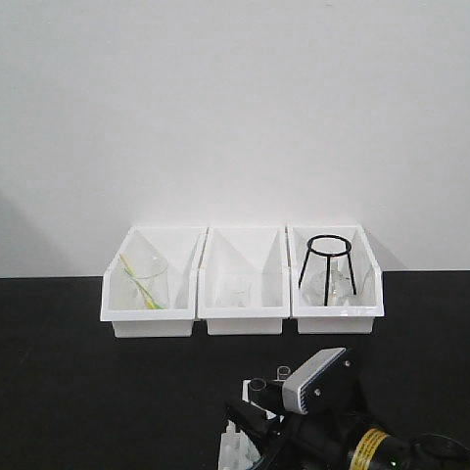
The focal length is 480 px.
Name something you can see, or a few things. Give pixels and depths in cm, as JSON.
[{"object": "clear glass flask", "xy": [340, 290], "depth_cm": 91.7}, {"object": "small clear glass beaker", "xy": [237, 299], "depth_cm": 92.2}, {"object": "black wire tripod stand", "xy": [309, 244], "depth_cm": 98.8}, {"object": "yellow green stirring rod", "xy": [152, 304], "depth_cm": 89.9}]
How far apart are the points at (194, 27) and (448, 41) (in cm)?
45.1
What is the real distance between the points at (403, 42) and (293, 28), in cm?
19.8
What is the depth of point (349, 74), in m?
0.87
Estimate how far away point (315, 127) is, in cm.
90.8
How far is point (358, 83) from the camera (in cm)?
88.1
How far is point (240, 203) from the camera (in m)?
0.97
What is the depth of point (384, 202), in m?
0.97
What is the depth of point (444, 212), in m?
0.99
